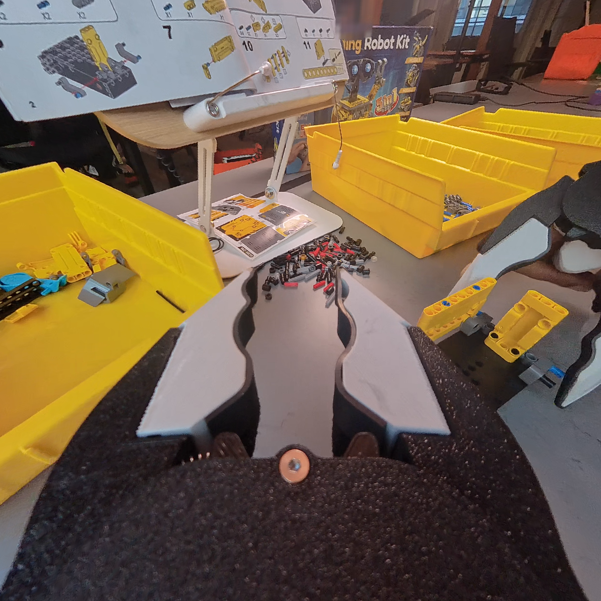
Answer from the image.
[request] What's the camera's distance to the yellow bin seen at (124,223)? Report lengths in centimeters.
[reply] 26.6 centimeters
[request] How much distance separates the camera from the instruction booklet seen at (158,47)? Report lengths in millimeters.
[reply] 182 millimeters
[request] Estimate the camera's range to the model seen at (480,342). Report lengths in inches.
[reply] 8.3 inches
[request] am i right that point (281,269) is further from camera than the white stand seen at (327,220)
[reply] No
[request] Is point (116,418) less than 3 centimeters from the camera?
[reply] No
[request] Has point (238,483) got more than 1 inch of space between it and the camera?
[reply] Yes
